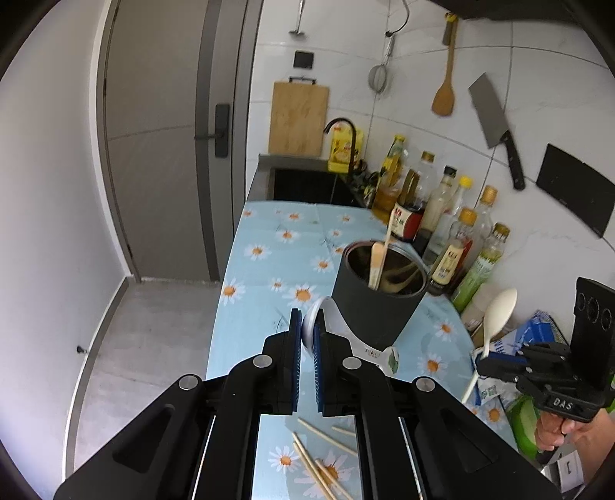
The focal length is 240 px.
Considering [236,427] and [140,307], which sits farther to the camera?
[140,307]

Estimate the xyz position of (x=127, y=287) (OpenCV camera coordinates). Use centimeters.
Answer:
(-138.0, 23.2, 140.8)

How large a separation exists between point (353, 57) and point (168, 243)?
1505 mm

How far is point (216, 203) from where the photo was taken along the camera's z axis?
1.231 meters

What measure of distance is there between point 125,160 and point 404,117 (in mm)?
1415

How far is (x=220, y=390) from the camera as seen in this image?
70mm

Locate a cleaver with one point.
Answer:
(497,125)

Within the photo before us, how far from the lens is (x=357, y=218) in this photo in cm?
71.8

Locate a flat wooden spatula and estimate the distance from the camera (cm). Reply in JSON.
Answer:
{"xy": [376, 265], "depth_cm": 29.7}

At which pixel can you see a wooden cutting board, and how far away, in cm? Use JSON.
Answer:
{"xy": [297, 120], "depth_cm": 98.0}

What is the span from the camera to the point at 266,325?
0.367 meters

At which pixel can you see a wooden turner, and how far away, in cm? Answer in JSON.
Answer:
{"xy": [446, 83], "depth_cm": 45.2}

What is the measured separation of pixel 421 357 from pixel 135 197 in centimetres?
153.8

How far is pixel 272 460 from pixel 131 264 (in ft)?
5.647

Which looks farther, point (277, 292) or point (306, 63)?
point (306, 63)

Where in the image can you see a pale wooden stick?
(388, 234)

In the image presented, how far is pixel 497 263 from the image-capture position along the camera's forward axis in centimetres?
38.2

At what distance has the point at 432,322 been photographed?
15.92 inches

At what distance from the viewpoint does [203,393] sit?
0.210 feet

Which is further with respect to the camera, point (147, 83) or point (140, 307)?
point (140, 307)

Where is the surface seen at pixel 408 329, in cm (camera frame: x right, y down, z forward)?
(18.0, 13.0, 39.0)

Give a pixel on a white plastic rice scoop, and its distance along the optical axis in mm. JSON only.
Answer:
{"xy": [337, 327], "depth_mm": 145}

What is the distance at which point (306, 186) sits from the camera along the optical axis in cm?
111.3
